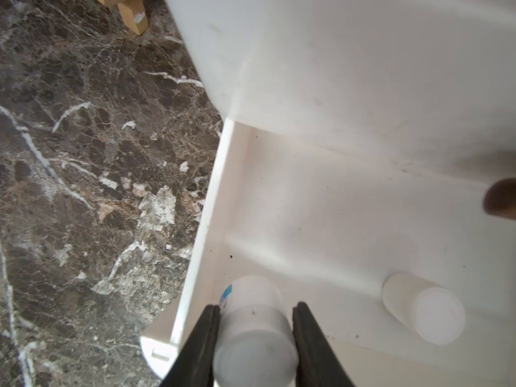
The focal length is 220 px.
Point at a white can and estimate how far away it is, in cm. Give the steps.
Position in the image: (256, 358)
Edge pixels: (218, 331), (291, 331)
Size in the image = 291 - 218 = 73 px
Real size ≈ 2.5 cm
Depth = focal length · real size / size in the image = 220 · 2.5 / 73 = 7.5 cm
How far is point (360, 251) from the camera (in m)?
0.17
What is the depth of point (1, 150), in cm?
19.6
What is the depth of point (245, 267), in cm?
17.5
